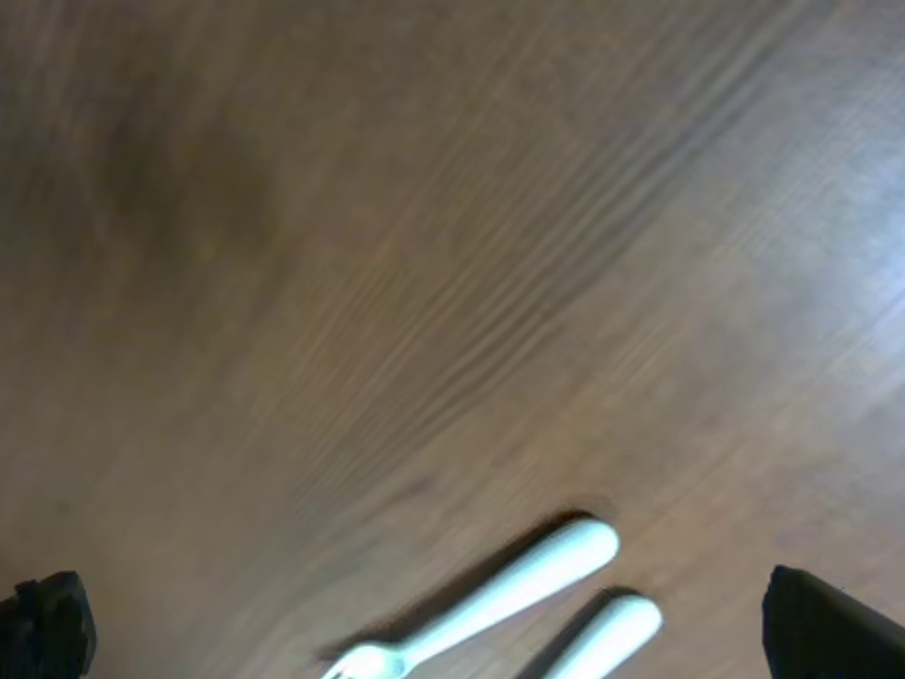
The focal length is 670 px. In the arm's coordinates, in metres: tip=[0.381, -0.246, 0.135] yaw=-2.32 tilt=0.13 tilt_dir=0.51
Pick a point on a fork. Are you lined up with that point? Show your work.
Fork: pixel (466, 626)
Where the gripper would land: (467, 312)
Gap right in the image ≈ 0.005 m
Gap up in the image ≈ -0.130 m
Image right, in the arm's axes = (cos(yaw), sin(yaw)) = (cos(-2.32), sin(-2.32)) = (-0.681, -0.732)
Image up, in the arm's axes = (-sin(yaw), cos(yaw)) = (0.732, -0.681)
Move = gap right · image right + gap up · image up = 0.005 · (-0.681, -0.732) + (-0.130) · (0.732, -0.681) = (-0.099, 0.085) m
Target = tip + move = (0.381, -0.246) + (-0.099, 0.085) = (0.282, -0.161) m
Distance to move = √((-0.099)² + 0.085²) = 0.130 m
Lined up (within 0.02 m)? 0.130 ≥ 0.02, so no
